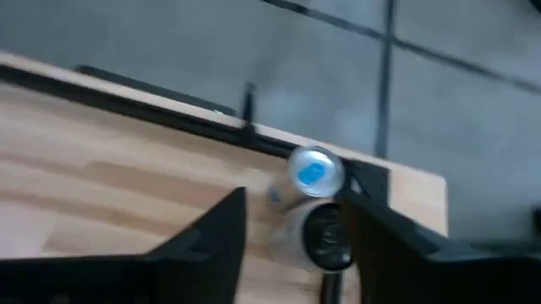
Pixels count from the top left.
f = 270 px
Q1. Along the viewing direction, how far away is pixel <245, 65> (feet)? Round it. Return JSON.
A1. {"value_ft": 5}

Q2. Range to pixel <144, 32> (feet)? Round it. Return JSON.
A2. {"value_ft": 5}

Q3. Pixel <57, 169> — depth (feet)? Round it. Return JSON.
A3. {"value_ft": 1}

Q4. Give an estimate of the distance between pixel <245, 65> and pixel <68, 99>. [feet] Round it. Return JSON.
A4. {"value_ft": 4}

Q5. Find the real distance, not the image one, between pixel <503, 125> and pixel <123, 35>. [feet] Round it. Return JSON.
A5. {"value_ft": 8}

